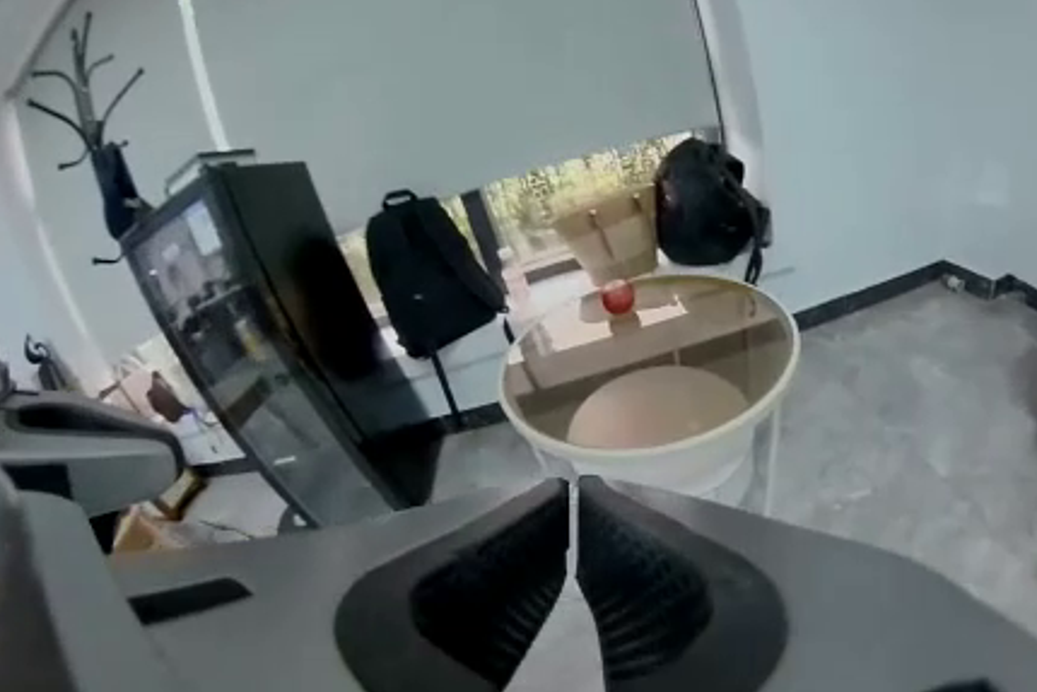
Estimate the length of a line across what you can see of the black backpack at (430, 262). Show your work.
Physical span ≈ 31.0 cm
Edges: (381, 292), (466, 241)
Span in pixels = √((466 - 381)² + (292 - 241)²) = 99 px
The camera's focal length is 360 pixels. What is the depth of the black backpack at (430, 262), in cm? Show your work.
Distance = focal length · physical span / span in pixels = 360 · 31.0 / 99 = 112.7 cm
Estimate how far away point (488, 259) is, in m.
1.299
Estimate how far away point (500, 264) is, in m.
1.304
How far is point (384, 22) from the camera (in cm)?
93.0
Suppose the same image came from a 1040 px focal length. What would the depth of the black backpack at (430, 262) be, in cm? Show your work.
Distance = focal length · physical span / span in pixels = 1040 · 31.0 / 99 = 325.7 cm
